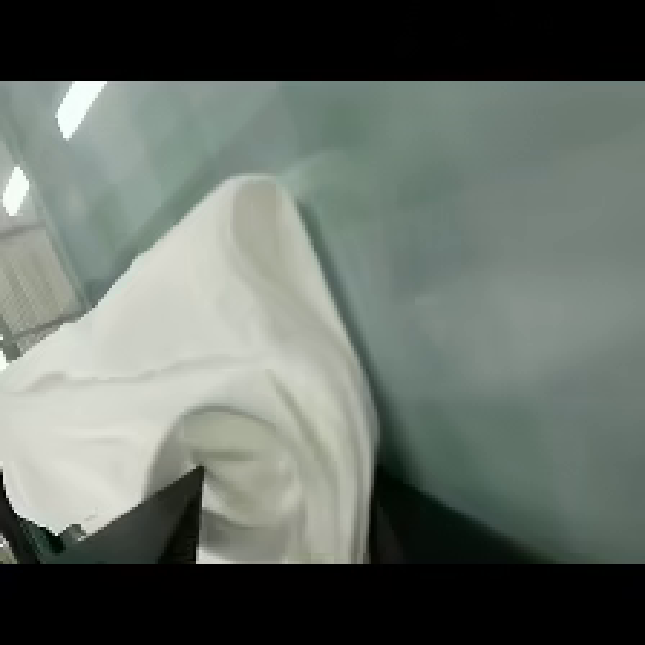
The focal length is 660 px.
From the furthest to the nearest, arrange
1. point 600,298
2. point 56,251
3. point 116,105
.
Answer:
point 56,251
point 116,105
point 600,298

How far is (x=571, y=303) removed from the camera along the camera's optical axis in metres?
0.11

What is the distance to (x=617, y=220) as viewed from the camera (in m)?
0.10

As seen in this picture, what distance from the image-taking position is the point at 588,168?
101 millimetres

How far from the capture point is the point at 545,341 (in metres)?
0.12

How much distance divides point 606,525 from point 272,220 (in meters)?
0.10

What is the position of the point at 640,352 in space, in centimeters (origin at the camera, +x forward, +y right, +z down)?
(10.7, 5.8, -0.1)

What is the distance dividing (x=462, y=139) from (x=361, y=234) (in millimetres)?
36

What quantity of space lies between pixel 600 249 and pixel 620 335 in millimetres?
15

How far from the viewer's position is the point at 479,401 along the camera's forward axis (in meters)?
0.14

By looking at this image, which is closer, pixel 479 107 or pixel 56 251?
pixel 479 107

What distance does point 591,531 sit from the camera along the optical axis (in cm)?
13.1

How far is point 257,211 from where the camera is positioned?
171mm

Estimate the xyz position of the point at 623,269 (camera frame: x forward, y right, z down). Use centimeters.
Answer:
(10.4, 5.4, -1.4)

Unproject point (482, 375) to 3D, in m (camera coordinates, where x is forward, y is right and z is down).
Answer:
(0.137, 0.042, 0.004)

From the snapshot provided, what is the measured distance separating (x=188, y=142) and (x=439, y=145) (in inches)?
3.61

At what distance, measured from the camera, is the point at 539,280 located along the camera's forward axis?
0.12m

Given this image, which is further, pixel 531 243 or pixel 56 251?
pixel 56 251

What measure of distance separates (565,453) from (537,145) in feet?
0.19

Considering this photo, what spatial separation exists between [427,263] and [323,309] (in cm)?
3.9

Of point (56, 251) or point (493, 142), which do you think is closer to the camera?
point (493, 142)

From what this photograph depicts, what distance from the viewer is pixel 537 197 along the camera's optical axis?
0.11m

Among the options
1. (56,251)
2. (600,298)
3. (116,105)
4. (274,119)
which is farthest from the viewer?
(56,251)
